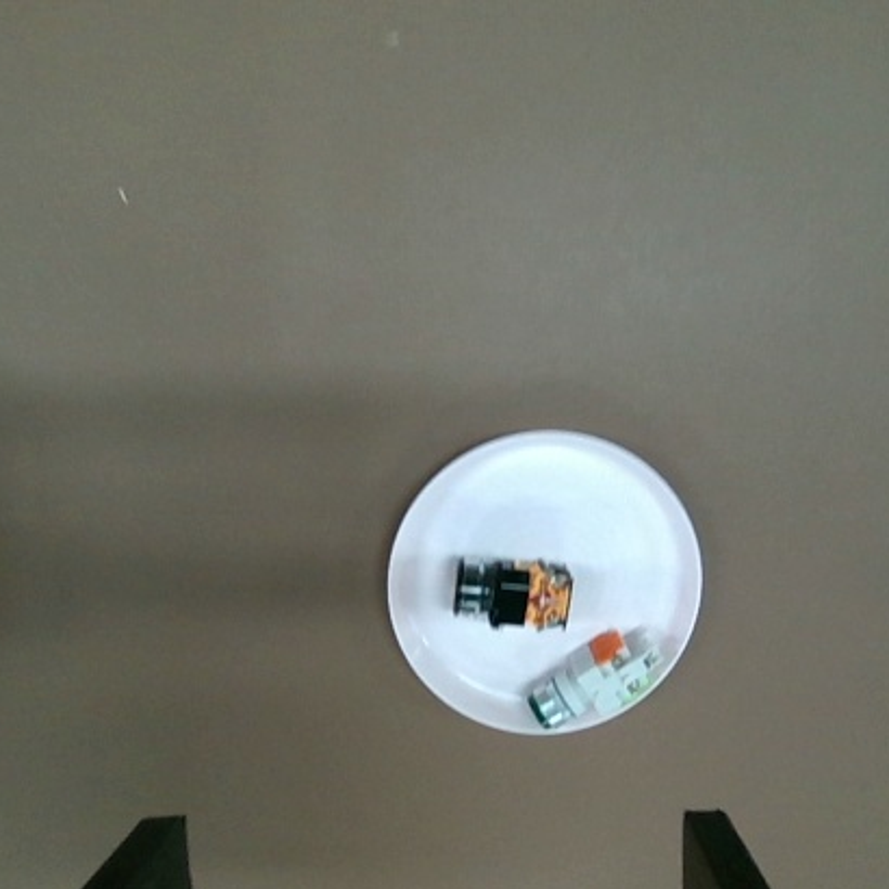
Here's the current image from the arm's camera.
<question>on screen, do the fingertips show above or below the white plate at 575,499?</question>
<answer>The fingertips appear below the white plate at 575,499 in the camera image.</answer>
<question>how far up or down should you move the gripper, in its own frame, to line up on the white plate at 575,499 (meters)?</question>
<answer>The gripper should go 0.035 m up.</answer>
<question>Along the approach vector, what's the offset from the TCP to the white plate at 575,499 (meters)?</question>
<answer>0.334 m along the approach axis.</answer>
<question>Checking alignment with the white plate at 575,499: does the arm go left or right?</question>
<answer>Right, as far as I can tell.</answer>
